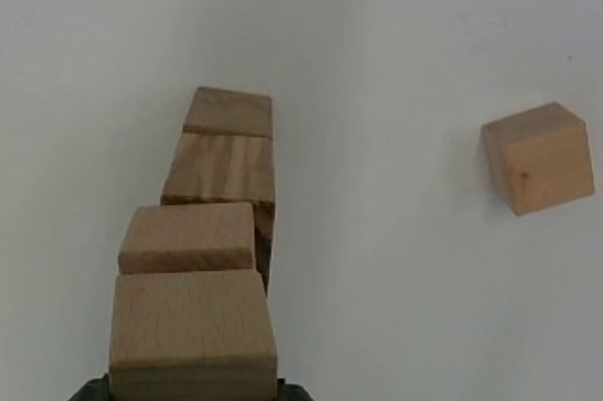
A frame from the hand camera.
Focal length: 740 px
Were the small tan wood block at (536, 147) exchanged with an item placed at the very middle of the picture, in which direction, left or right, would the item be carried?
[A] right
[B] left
[A] right

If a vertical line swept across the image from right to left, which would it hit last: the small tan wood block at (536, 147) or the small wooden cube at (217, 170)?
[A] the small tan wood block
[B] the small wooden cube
[B] the small wooden cube

